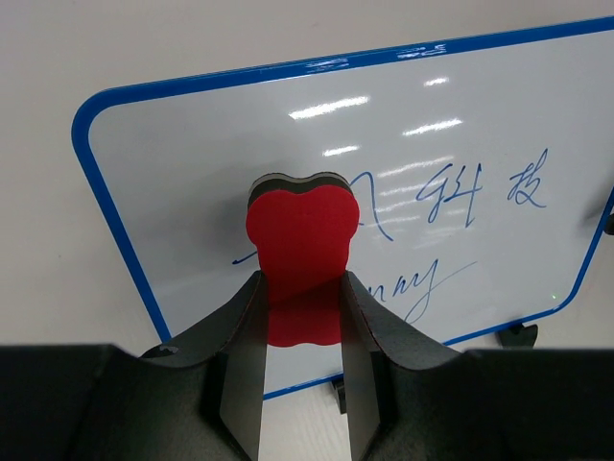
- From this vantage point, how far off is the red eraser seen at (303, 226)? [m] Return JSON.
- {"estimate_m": 0.131}
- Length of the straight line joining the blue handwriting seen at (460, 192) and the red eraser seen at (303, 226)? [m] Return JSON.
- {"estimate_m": 0.127}
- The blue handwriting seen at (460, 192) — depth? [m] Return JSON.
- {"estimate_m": 0.217}
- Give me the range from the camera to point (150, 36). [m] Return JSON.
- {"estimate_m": 0.287}
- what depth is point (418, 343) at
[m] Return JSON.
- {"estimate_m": 0.081}
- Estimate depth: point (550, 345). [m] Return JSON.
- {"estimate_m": 0.316}
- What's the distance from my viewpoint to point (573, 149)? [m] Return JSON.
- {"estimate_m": 0.216}
